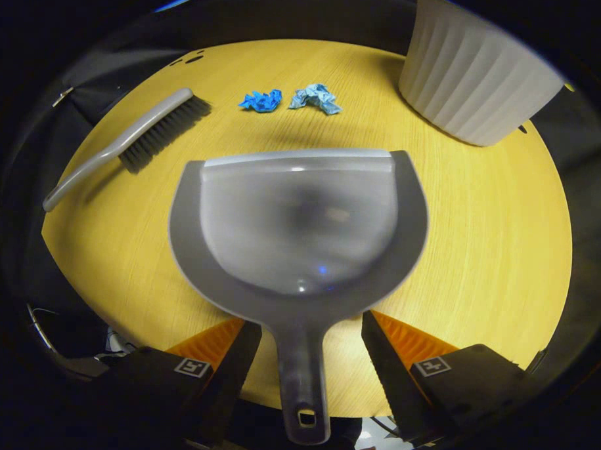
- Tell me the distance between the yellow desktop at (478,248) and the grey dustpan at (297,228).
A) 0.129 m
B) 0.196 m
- B
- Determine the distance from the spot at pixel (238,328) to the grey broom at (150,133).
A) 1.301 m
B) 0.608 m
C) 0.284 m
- C
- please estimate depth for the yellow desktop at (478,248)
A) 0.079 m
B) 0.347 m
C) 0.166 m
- C
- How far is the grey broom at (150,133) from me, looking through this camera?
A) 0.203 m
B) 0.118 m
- A
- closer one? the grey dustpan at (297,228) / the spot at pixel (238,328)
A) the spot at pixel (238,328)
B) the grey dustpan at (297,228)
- A
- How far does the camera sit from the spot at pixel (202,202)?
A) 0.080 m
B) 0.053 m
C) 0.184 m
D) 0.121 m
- C
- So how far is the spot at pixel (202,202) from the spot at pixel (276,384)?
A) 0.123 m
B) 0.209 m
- B
